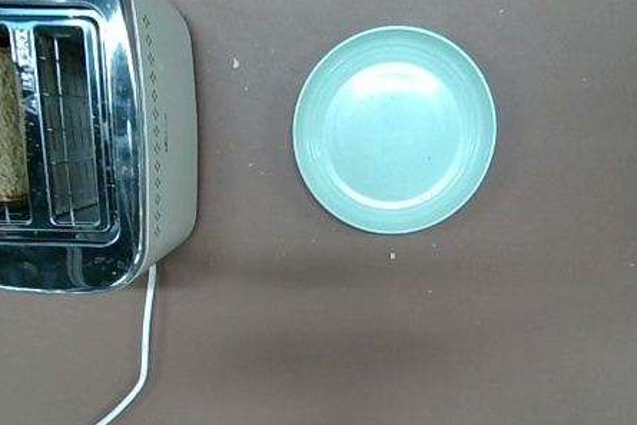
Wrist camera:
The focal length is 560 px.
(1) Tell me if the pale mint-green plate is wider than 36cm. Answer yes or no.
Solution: no
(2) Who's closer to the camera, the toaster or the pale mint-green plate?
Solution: toaster
